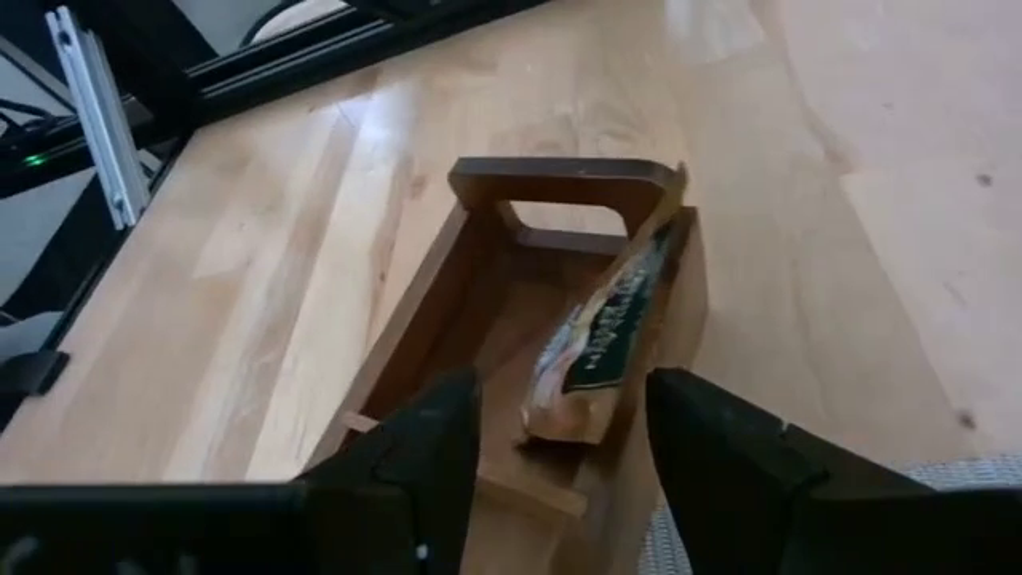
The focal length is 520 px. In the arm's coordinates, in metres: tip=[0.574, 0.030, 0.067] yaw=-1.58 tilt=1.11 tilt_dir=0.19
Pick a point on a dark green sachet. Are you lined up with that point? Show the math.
Dark green sachet: pixel (594, 344)
Spot straight below the gripper: (563, 379)
Offset right in the picture: about 0.008 m
Offset up in the picture: about 0.004 m
Picture right, in the arm's axes = (cos(yaw), sin(yaw)) = (cos(-1.58), sin(-1.58)) = (-0.009, -1.000)
Picture up, in the arm's axes = (-sin(yaw), cos(yaw)) = (1.000, -0.009)
Move = offset right * picture right + offset up * picture up = 0.008 * (-0.009, -1.000) + 0.004 * (1.000, -0.009) = (0.004, -0.008) m
Goal = tip + move = (0.574, 0.030) + (0.004, -0.008) = (0.578, 0.022) m
Length of the move = sqrt(0.004^2 + (-0.008)^2) = 0.009 m
Lined up (within 0.02 m)? 0.009 < 0.02, so yes
